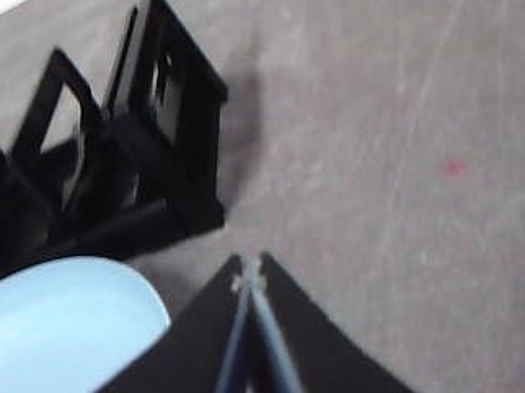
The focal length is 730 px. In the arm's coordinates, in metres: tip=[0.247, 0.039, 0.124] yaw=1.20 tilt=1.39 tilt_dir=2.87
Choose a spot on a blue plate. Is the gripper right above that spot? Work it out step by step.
Blue plate: pixel (18, 354)
Where the gripper would land: below the picture
Gap right in the picture: about -0.172 m
Gap up in the picture: about 0.126 m
Picture right, in the arm's axes = (cos(yaw), sin(yaw)) = (cos(1.20), sin(1.20)) = (0.362, 0.932)
Picture up, in the arm's axes = (-sin(yaw), cos(yaw)) = (-0.932, 0.362)
Move = gap right * picture right + gap up * picture up = -0.172 * (0.362, 0.932) + 0.126 * (-0.932, 0.362) = (-0.180, -0.115) m
Target = tip + move = (0.247, 0.039) + (-0.180, -0.115) = (0.067, -0.076) m
Distance to move = sqrt((-0.180)^2 + (-0.115)^2) = 0.214 m
Lined up (within 0.02 m)? 0.214 >= 0.02, so no
